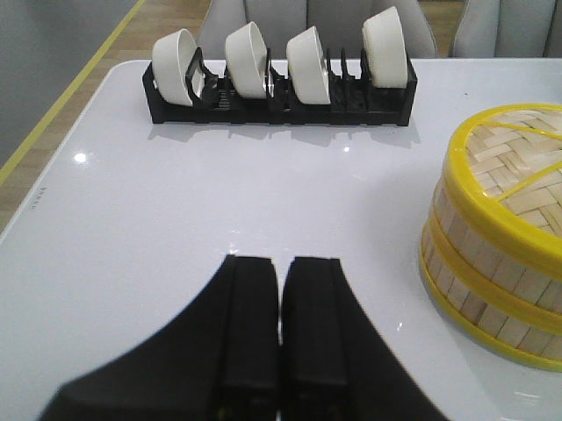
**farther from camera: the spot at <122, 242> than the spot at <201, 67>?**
no

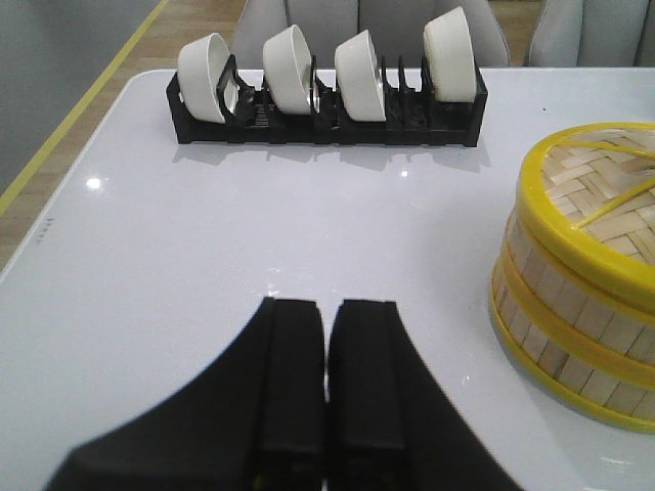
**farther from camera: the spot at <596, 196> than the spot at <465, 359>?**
no

